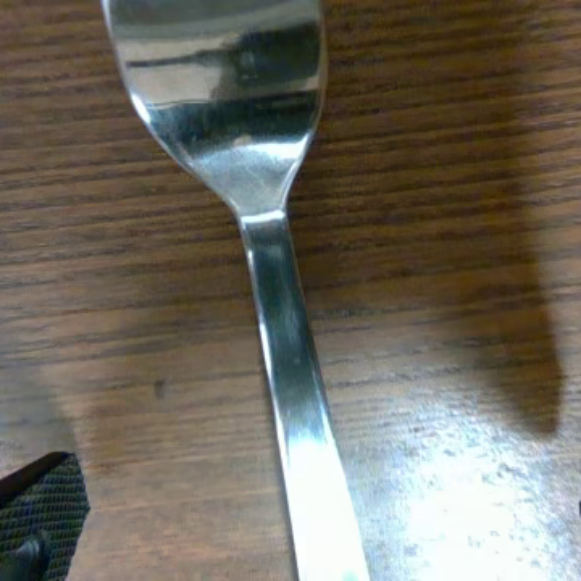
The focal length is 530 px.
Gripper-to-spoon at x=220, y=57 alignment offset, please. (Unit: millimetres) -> Left 14 mm, up 70 mm.
